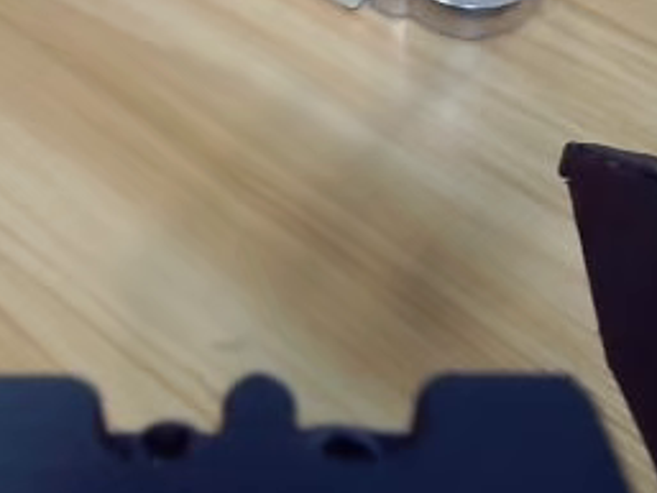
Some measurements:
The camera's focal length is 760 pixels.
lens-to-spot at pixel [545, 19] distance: 0.332 meters
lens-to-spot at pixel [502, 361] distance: 0.299 meters
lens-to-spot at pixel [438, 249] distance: 0.311 meters
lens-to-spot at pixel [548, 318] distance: 0.302 meters
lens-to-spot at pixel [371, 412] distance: 0.298 meters
